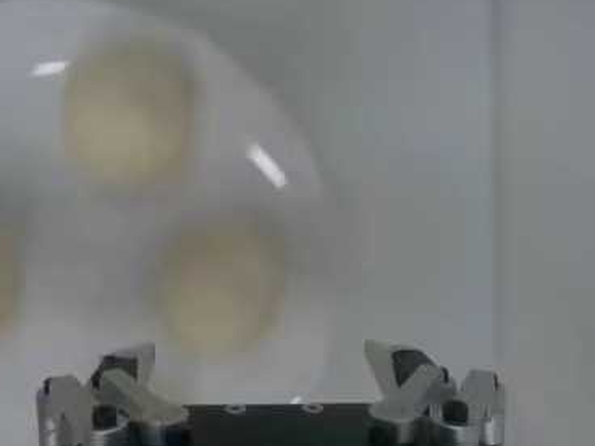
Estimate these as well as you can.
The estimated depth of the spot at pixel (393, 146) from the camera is 43.3 cm.
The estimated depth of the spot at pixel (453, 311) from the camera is 45.4 cm.
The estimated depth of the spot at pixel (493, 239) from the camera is 48.1 cm.
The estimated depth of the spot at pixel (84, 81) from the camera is 30.4 cm.
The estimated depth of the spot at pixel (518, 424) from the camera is 46.7 cm.
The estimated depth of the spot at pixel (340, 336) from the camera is 39.6 cm.
